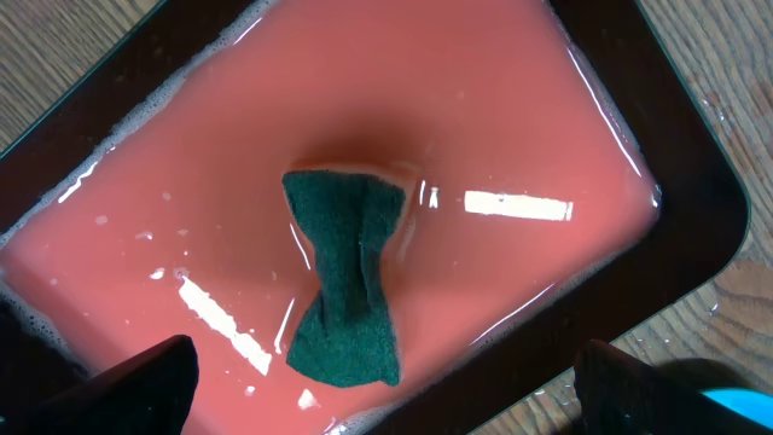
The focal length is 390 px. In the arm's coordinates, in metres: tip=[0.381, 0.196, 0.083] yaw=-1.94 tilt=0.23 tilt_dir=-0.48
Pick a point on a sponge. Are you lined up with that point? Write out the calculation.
Sponge: at (347, 201)
Going straight down, the gripper lands at: (381, 267)
Gap right in the picture ≈ -0.013 m
Gap up in the picture ≈ 0.027 m
Picture right, in the arm's axes = (cos(yaw), sin(yaw)) = (cos(-1.94), sin(-1.94)) = (-0.361, -0.933)
Picture up, in the arm's axes = (-sin(yaw), cos(yaw)) = (0.933, -0.361)
Move = gap right * picture right + gap up * picture up = -0.013 * (-0.361, -0.933) + 0.027 * (0.933, -0.361) = (0.030, 0.002) m
New position = tip + move = (0.381, 0.196) + (0.030, 0.002) = (0.411, 0.198) m
Length of the move = sqrt(0.030^2 + 0.002^2) = 0.030 m
Lined up (within 0.02 m)? 0.030 >= 0.02, so no
